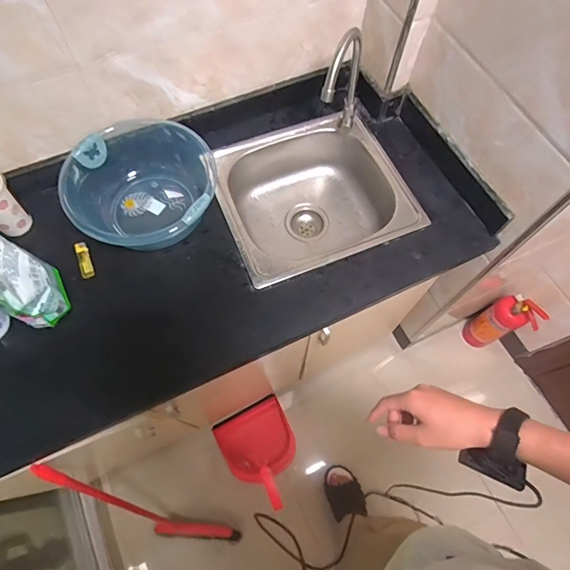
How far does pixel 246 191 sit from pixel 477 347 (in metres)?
1.159

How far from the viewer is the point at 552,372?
141.6cm

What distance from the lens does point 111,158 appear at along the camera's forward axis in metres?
0.824

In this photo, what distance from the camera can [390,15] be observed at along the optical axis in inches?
31.58

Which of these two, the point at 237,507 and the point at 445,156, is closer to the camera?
the point at 445,156

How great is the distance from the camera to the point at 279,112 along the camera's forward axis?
3.241 feet

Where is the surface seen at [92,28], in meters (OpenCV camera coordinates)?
(-0.322, -0.429, 0.664)

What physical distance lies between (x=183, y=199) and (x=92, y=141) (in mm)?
207

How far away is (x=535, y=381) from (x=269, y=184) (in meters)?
1.281

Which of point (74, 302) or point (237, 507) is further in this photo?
point (237, 507)

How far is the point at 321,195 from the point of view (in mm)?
1049

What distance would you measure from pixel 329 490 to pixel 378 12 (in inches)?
53.02

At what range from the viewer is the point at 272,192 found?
1.045 meters

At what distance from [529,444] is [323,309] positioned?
426 millimetres

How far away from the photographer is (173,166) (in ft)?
2.765

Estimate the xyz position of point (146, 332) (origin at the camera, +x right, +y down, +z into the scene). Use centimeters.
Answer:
(-27.3, 9.3, 78.0)

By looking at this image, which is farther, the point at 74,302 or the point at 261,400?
the point at 261,400

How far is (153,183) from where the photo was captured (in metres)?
0.874

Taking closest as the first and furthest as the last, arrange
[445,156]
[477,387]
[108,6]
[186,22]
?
[108,6] < [186,22] < [445,156] < [477,387]

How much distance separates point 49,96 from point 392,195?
71.2cm

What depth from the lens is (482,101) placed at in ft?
2.488

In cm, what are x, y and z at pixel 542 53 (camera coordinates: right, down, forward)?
(39.4, -35.4, 60.7)

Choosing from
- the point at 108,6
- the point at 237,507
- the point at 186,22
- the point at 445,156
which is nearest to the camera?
the point at 108,6
